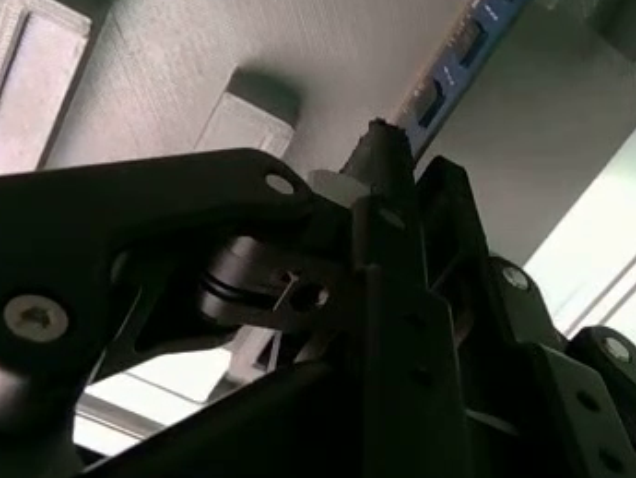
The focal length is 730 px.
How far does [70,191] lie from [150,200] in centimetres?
1.0

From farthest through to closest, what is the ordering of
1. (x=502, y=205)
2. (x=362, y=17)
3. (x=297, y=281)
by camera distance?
(x=502, y=205), (x=362, y=17), (x=297, y=281)

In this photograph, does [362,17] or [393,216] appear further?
[362,17]

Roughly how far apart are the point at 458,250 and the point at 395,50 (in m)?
0.058

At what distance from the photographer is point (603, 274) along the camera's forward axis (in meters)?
0.200

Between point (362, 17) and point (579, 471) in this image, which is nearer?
point (579, 471)

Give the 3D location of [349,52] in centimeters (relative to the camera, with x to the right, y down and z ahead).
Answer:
(0.7, -4.2, 16.5)

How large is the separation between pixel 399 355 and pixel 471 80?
7.3 centimetres

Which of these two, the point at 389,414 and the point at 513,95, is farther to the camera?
the point at 513,95

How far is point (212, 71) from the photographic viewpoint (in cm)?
16.8

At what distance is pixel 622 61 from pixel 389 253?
9.1cm

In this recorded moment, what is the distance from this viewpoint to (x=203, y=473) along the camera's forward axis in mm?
72

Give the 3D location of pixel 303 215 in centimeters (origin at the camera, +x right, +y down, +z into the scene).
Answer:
(-0.2, -0.4, 11.4)

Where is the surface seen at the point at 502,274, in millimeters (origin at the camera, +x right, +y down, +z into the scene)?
(32, 6, 124)

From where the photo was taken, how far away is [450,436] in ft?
0.260

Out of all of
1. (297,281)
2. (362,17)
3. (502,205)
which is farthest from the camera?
(502,205)

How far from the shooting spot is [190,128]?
17.5 cm

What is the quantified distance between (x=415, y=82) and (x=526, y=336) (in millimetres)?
77

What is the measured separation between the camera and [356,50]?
0.539 ft

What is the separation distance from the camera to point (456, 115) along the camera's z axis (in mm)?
171

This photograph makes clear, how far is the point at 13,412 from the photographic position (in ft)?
0.232

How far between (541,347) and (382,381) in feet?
0.104

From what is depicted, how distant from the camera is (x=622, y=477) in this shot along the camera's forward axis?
82 mm
